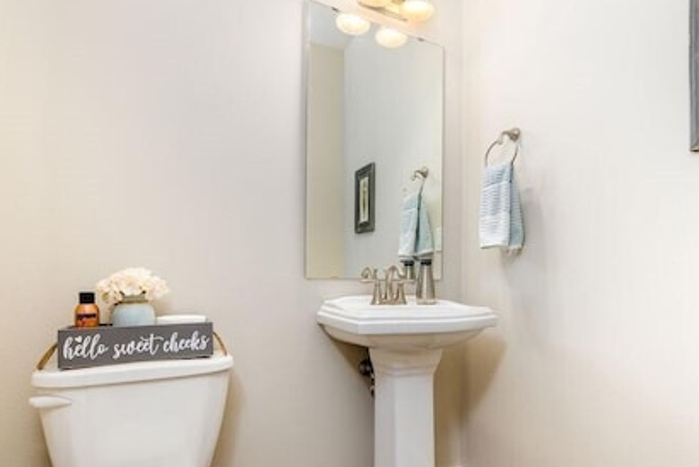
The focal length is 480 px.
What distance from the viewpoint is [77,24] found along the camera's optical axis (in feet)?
4.94

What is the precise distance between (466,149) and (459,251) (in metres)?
0.45

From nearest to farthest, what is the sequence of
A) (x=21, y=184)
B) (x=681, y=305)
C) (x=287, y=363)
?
(x=681, y=305) → (x=21, y=184) → (x=287, y=363)

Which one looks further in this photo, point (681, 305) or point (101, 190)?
point (101, 190)

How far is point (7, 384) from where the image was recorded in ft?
4.61

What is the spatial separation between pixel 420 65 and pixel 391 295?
98 cm

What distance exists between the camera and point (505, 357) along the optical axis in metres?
1.78

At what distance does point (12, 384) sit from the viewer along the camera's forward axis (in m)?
1.41

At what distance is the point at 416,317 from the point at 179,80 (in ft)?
3.51

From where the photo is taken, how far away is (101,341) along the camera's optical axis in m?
1.28

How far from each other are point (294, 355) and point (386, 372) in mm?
344

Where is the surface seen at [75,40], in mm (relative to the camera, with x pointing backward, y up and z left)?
(-1501, 562, 786)

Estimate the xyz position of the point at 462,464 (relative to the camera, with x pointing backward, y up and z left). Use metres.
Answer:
(-2.01, -1.01, -0.50)

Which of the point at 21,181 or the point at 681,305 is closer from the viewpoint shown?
the point at 681,305

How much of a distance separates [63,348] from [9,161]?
56cm

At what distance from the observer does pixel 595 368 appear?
4.63 feet

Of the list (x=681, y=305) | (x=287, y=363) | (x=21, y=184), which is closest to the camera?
(x=681, y=305)

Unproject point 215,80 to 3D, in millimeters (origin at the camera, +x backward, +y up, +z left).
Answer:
(-1652, 504, 433)

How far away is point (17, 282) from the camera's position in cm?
142

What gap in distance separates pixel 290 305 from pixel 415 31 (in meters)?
1.25

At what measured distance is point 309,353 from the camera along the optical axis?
1.75 metres

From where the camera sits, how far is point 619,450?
51.8 inches
